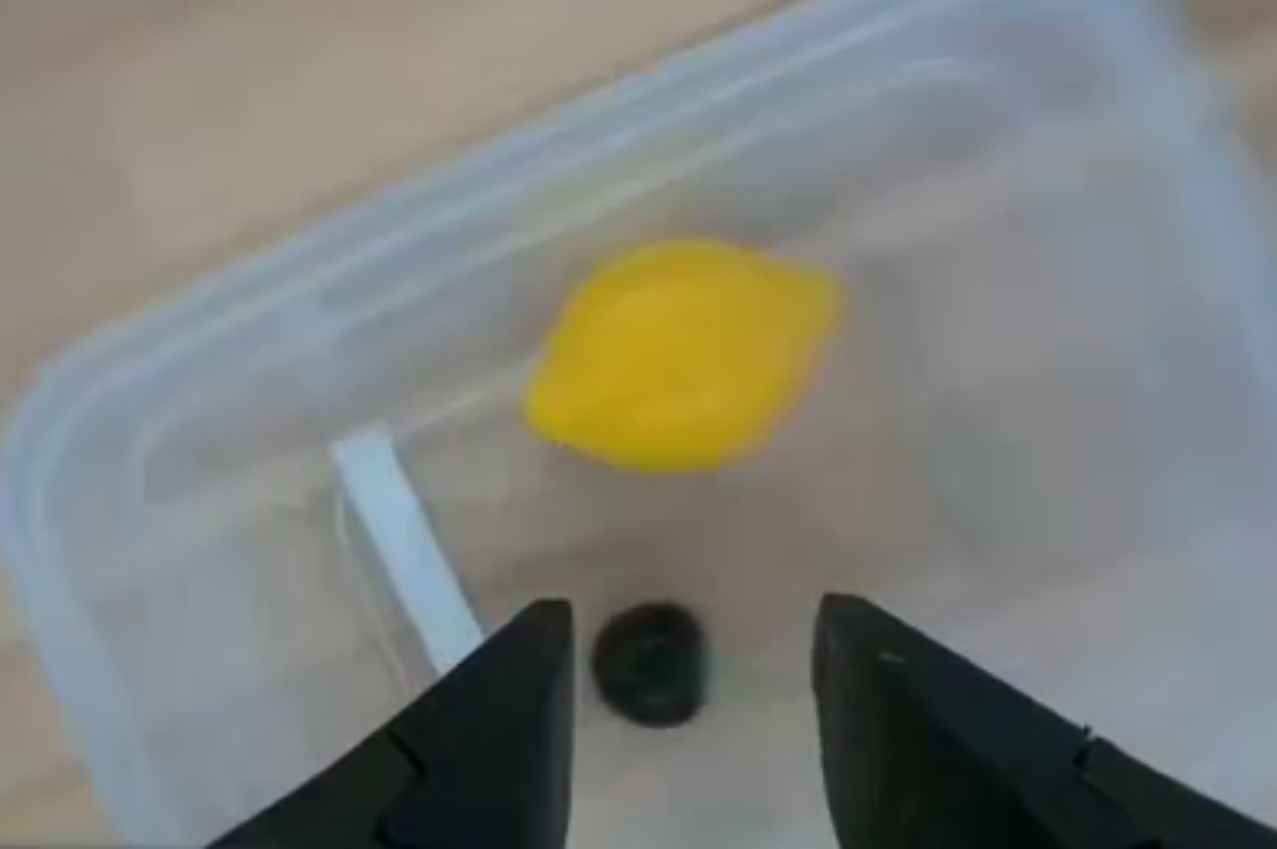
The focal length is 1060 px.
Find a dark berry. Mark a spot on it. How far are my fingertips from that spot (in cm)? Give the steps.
Where the fingertips would meet: at (669, 649), depth ≈ 11.0 cm
Dark berry: at (651, 664), depth ≈ 21.9 cm
Forward = object depth − fingertip depth = 21.9 − 11.0 = 10.9 cm
Right of the fingertips ≈ 0.6 cm
Down from the fingertips ≈ 2.2 cm
Distance = √(forward² + right² + down²) = √(10.9² + 0.6² + 2.2²) = 11.1 cm
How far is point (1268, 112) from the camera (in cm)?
22.6
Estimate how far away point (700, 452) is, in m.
0.205
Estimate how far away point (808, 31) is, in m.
0.226
